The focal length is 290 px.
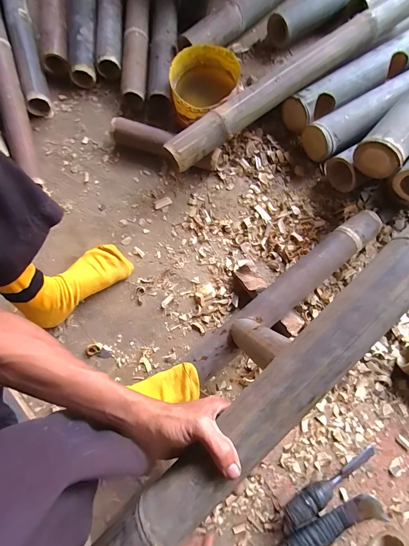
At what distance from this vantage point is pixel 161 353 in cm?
56.5

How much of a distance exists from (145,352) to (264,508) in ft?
1.128

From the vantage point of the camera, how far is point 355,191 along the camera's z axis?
1.987 ft

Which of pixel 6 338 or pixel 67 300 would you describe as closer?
pixel 6 338

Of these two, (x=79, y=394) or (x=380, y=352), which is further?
(x=380, y=352)

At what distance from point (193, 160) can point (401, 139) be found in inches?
14.14

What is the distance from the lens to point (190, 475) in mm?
281

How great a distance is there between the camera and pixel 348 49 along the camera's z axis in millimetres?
578

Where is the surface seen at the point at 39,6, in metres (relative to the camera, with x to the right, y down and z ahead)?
(-0.366, -0.589, 0.638)

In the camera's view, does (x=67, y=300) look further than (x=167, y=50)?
No

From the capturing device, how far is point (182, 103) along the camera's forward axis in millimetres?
581

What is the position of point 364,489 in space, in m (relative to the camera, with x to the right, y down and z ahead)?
(0.282, 0.380, 0.507)

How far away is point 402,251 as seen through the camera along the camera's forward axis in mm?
297

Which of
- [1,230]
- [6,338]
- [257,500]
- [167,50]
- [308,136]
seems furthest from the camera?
[167,50]

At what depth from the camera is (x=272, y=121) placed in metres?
0.650

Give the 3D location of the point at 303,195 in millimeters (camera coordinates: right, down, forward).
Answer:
(218, -170, 630)

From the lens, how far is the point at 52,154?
65.2 cm

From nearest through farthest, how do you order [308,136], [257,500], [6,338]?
[6,338]
[257,500]
[308,136]

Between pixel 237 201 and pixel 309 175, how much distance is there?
0.172 metres

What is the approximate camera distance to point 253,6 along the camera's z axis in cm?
63.6

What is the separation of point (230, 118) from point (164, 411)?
51.1cm

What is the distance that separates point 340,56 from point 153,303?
0.628m

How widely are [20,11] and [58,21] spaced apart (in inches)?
3.36
